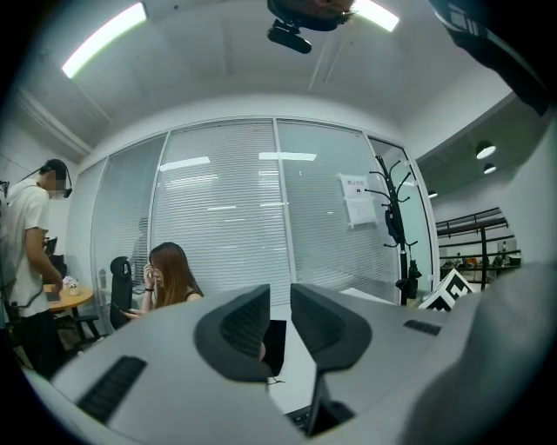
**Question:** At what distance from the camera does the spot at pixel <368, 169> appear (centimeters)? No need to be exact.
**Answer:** 108

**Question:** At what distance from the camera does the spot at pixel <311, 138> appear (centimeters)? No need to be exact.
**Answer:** 105

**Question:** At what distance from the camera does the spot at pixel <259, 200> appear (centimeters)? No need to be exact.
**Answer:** 90

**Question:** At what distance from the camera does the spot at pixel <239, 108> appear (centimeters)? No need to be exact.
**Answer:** 102

